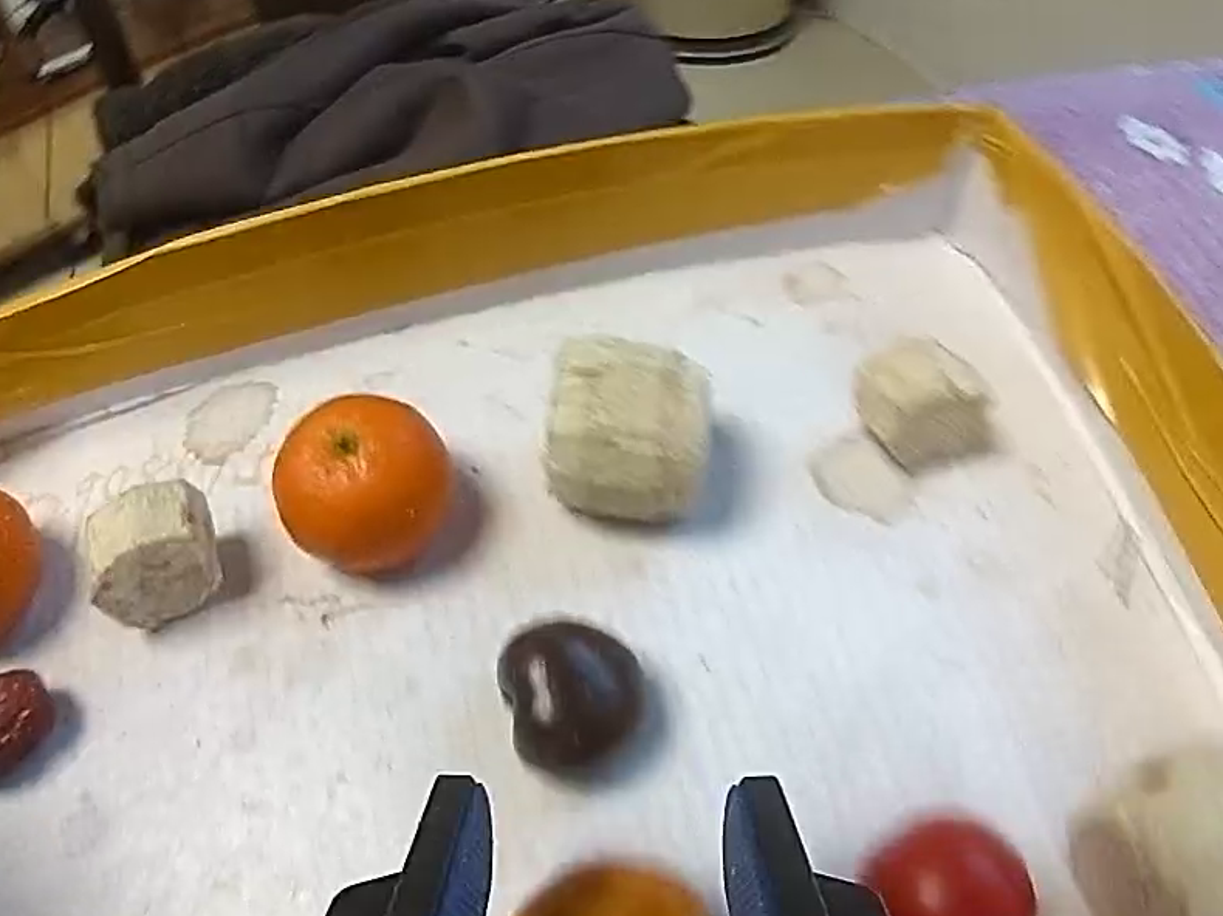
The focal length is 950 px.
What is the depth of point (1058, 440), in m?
0.20
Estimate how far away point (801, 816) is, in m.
0.16
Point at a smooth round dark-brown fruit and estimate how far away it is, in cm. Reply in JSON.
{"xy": [568, 681], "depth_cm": 15.8}
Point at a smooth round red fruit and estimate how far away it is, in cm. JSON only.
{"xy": [955, 890], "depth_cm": 12.9}
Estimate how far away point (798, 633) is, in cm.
17.9
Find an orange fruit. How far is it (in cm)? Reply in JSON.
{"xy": [361, 478], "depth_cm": 17.0}
